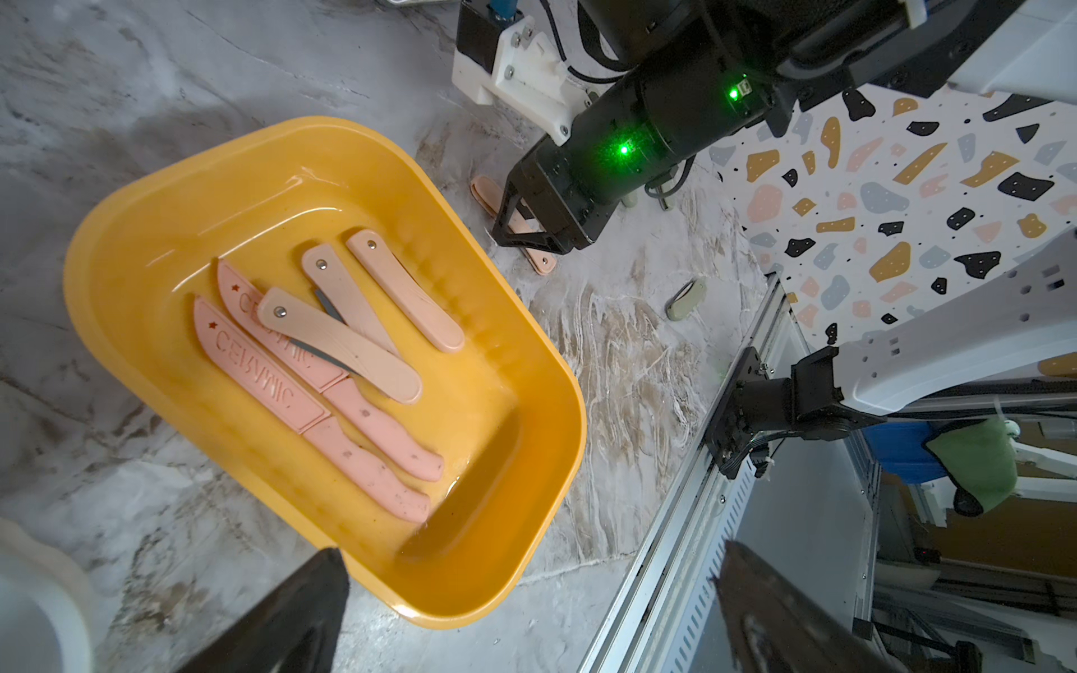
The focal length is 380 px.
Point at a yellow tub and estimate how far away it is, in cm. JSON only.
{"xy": [308, 180], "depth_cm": 21.8}
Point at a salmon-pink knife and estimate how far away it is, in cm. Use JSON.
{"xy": [316, 370], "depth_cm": 22.1}
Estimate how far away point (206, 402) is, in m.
0.19
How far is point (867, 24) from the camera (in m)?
0.14
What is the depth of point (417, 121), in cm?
30.0
